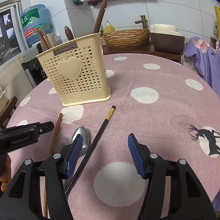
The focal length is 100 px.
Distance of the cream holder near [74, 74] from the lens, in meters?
0.201 m.
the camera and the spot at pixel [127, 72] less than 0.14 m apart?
No.
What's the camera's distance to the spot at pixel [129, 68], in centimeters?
37.6 cm.
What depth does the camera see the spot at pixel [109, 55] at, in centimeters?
56.7 cm.
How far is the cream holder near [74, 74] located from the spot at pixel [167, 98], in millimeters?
217 mm.
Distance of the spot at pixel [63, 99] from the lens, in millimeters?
253 mm.
